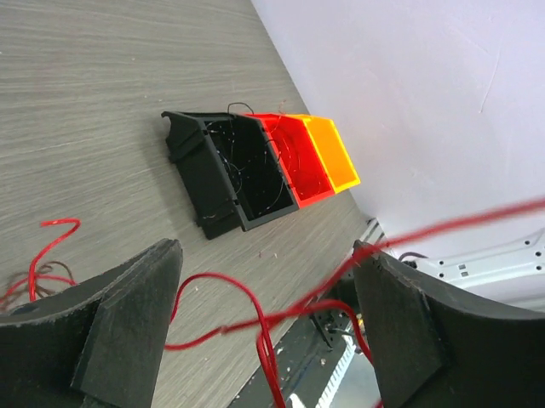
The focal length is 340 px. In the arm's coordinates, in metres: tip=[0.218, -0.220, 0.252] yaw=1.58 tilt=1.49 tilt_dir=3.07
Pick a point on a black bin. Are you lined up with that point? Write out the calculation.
Black bin: pixel (222, 166)
Where the gripper would land, going straight down: (76, 331)
Error right in the picture ≈ 0.078 m
Error up in the picture ≈ 0.181 m
Picture right, in the arm's axes = (cos(yaw), sin(yaw)) = (cos(1.58), sin(1.58)) = (-0.009, 1.000)
Picture up, in the arm's axes = (-sin(yaw), cos(yaw)) = (-1.000, -0.009)
Move = error right × picture right + error up × picture up = 0.078 × (-0.009, 1.000) + 0.181 × (-1.000, -0.009) = (-0.182, 0.076) m
Target = tip + move = (0.218, -0.220) + (-0.182, 0.076) = (0.036, -0.144) m
Distance to move = √((-0.182)² + 0.076²) = 0.197 m
Lined up (within 0.02 m)? 0.197 ≥ 0.02, so no
